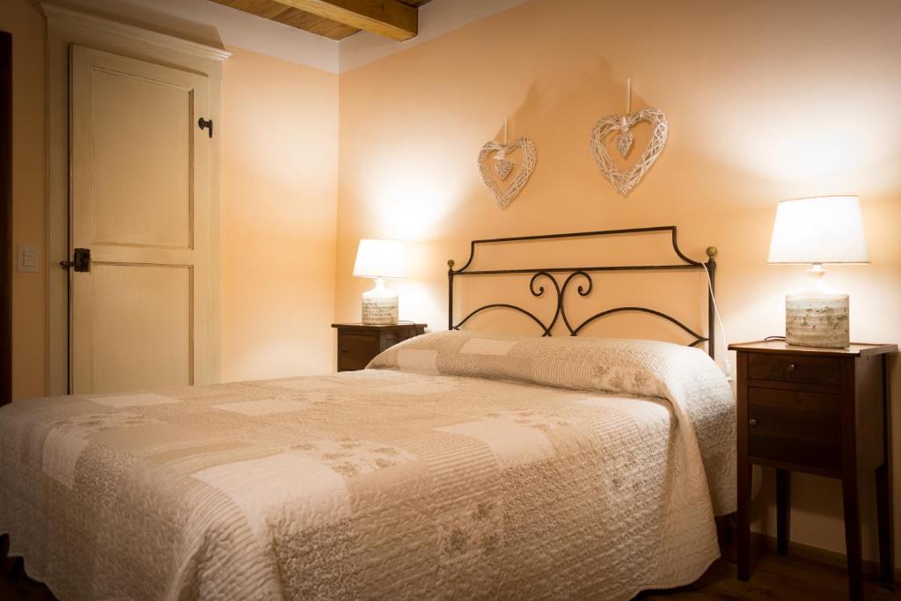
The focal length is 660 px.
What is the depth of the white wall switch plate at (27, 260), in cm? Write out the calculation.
Edges: (28, 244), (28, 272)
Physical span ≈ 12.7 cm
Span in the image = 272 - 244 = 28 px
Distance from the camera = focal length · physical span / span in the image = 660 · 12.7 / 28 = 299.4 cm
